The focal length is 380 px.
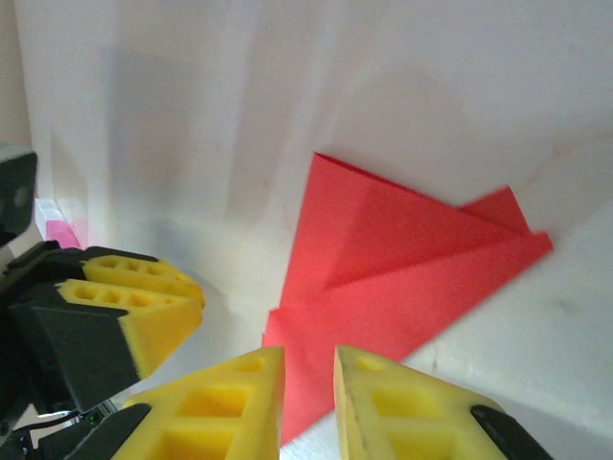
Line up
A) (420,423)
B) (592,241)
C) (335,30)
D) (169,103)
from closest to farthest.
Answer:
(420,423)
(592,241)
(335,30)
(169,103)

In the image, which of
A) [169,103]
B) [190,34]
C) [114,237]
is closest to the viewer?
[190,34]

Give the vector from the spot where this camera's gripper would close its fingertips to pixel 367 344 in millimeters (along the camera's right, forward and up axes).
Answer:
(23, 53, -11)

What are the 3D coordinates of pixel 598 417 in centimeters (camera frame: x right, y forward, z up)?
(7.5, 9.5, -4.8)

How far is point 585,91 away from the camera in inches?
3.51

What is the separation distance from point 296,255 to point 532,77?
0.109m

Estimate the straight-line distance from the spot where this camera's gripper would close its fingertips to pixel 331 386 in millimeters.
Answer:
79

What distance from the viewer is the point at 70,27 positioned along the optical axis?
37.5 cm

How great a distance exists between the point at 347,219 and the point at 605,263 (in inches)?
3.17

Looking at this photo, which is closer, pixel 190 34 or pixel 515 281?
pixel 515 281

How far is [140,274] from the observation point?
19.9cm

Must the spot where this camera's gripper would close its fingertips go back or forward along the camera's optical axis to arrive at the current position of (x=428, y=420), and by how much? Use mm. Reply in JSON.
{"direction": "back", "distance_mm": 34}

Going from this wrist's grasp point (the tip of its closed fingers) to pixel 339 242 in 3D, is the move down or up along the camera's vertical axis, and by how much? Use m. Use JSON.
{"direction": "up", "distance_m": 0.029}

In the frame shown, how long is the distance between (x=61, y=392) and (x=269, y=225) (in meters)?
0.130

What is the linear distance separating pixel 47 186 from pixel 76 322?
0.480 m

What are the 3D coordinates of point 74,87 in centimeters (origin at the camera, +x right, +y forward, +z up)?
(-24.0, 38.9, 14.8)

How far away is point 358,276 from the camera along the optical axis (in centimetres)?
14.6

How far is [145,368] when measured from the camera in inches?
6.78

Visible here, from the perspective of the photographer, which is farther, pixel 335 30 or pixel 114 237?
pixel 114 237

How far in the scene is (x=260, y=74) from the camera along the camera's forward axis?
0.174 meters

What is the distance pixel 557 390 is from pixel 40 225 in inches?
22.07

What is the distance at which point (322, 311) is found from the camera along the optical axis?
16.3cm

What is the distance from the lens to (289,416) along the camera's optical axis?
7.38 inches

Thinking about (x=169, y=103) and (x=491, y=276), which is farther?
(x=169, y=103)

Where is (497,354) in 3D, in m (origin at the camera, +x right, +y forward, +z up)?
(0.057, 0.111, -0.037)

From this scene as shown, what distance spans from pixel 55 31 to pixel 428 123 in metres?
0.472

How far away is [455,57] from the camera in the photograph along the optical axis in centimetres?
11.0
